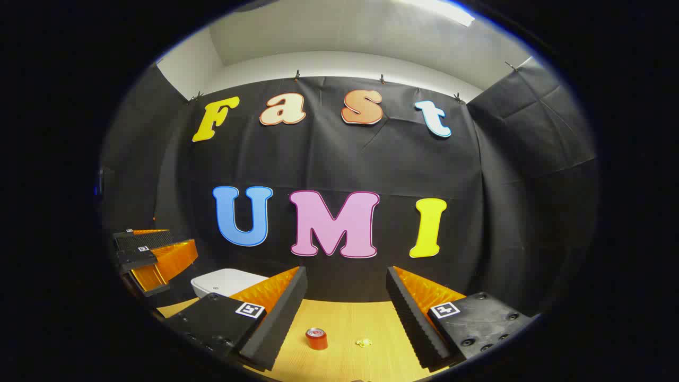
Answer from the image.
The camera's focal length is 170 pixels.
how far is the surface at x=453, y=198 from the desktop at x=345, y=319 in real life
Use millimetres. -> Approximately 775 mm.
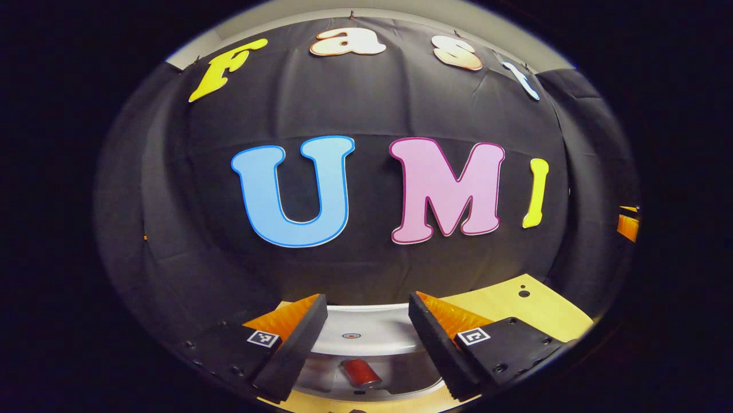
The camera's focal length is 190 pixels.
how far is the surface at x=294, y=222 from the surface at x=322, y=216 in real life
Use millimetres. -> Approximately 79 mm.
